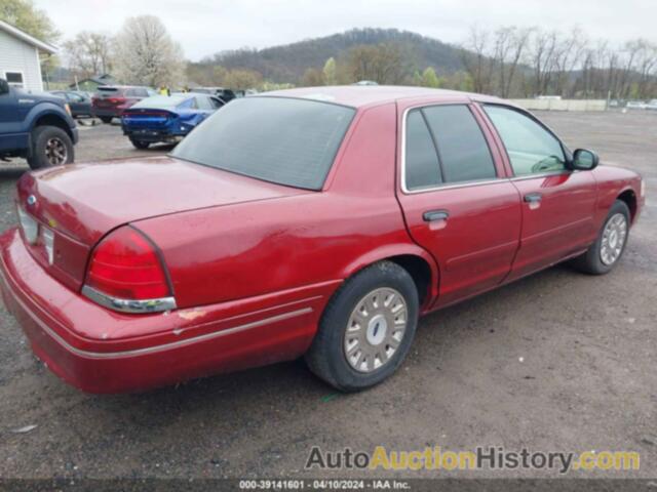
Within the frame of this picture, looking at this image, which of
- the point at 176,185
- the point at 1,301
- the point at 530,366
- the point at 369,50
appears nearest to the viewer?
the point at 176,185

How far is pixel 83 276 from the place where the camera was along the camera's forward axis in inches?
86.7

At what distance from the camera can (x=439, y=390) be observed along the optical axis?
2.98 meters

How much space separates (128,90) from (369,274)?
24.2m

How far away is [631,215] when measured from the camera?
5.07 m

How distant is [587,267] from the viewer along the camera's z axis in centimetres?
479

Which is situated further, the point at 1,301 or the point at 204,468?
the point at 1,301

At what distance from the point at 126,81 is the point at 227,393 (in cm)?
7334

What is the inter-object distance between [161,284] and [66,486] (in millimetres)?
972

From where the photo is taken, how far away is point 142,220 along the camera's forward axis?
6.98 ft

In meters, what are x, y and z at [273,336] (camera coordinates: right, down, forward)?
(-0.26, 0.42, 2.43)

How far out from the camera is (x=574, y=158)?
4105mm

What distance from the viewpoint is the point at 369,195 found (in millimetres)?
2719

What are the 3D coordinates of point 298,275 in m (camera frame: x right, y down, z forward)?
(-0.14, 0.14, 2.43)

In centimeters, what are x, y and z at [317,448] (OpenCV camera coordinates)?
(-5, 97, 248)

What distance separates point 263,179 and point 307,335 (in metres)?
0.85

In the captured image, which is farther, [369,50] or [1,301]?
[369,50]

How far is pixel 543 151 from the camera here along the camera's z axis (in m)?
4.04

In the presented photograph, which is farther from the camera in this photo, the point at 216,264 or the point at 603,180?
the point at 603,180

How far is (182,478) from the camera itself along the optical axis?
226cm

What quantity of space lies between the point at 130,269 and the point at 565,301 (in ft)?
11.6

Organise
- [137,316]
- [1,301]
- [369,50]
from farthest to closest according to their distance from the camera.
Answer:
[369,50], [1,301], [137,316]

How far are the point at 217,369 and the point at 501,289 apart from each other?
9.72ft
